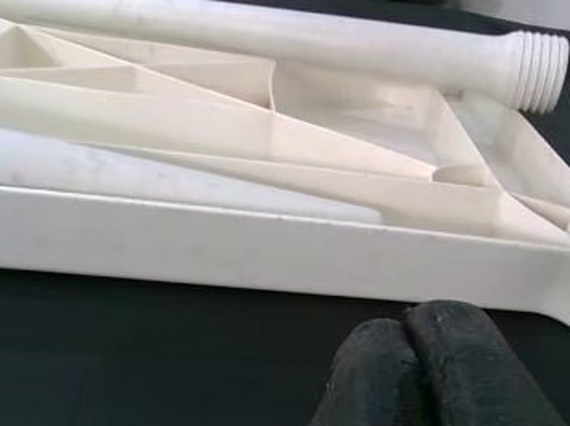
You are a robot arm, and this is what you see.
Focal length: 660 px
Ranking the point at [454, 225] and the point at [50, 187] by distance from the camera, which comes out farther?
The point at [454, 225]

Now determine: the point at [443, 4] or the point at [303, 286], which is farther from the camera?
The point at [443, 4]

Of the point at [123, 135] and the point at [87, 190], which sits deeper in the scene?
The point at [123, 135]

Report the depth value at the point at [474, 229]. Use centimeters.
26.3 cm

